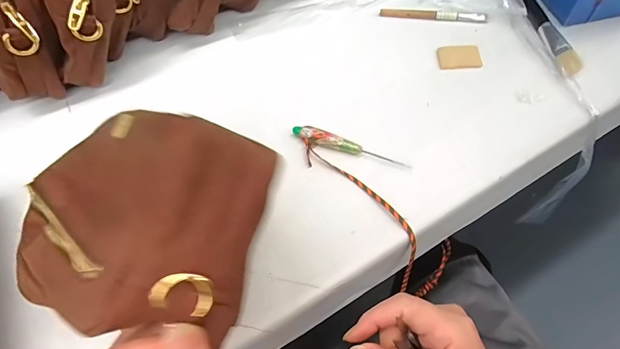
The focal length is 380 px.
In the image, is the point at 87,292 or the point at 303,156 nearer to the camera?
the point at 87,292

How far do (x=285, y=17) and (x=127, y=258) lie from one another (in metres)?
0.39

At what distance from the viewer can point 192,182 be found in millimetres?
177

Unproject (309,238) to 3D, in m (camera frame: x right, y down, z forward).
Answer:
(0.000, 0.055, 0.320)

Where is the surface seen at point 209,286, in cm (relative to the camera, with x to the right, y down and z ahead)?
(-4.5, 5.2, 17.8)

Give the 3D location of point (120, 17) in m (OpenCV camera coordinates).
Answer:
(-0.187, -0.155, 0.406)

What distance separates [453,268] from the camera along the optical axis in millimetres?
520

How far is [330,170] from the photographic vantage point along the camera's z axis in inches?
13.84

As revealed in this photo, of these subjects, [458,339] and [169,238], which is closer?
[169,238]

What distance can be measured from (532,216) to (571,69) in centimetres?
18.8

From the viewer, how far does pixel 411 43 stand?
442 millimetres

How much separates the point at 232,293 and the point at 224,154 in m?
0.07

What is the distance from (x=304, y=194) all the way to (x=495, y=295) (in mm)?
326

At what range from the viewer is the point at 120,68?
44.4cm

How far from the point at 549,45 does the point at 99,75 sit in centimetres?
48.5

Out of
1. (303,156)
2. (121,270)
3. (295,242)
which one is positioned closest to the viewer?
(121,270)

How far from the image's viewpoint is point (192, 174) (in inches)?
6.95

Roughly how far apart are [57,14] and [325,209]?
28.2 centimetres

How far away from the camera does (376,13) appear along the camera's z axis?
47.2 centimetres

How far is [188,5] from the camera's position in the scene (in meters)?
0.42

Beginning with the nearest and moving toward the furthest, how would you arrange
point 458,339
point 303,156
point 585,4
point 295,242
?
point 458,339 → point 295,242 → point 303,156 → point 585,4

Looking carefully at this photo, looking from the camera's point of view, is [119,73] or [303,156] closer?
[303,156]

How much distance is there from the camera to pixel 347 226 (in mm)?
319
